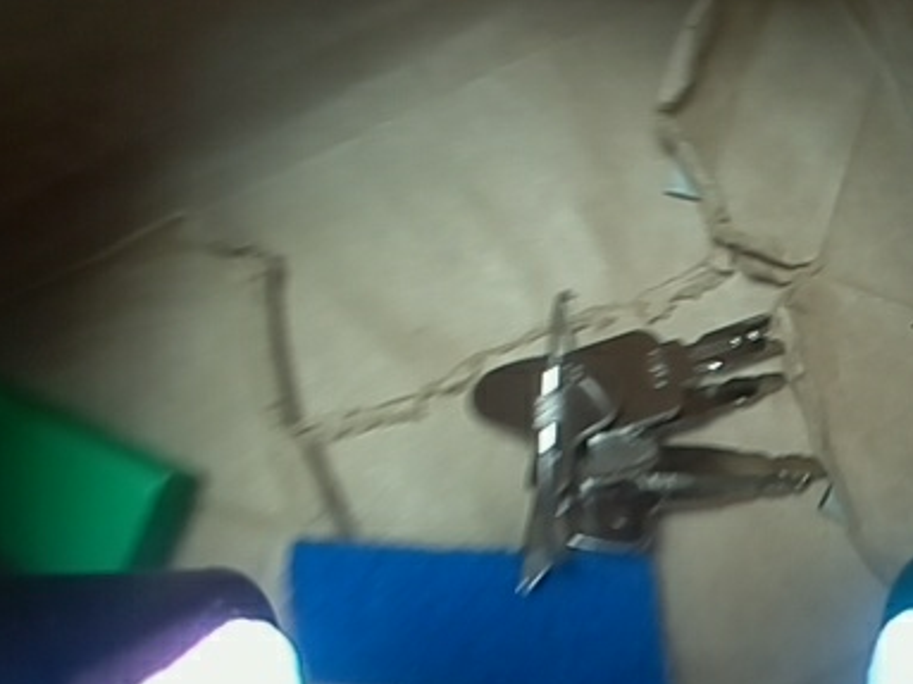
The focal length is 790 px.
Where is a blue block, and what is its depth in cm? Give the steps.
Location: (396, 620)
Opposite edges: (294, 619), (660, 635)
Apparent size = sqrt((660 - 294)^2 + (635 - 619)^2) = 366 px
Actual size: about 6.8 cm
Distance = focal length * actual size / apparent size = 790 * 6.8 / 366 = 14.7 cm
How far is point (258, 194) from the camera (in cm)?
17.9
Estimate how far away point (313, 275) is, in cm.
17.7
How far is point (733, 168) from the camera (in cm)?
18.0
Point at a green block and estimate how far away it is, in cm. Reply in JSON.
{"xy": [36, 489], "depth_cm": 15.3}
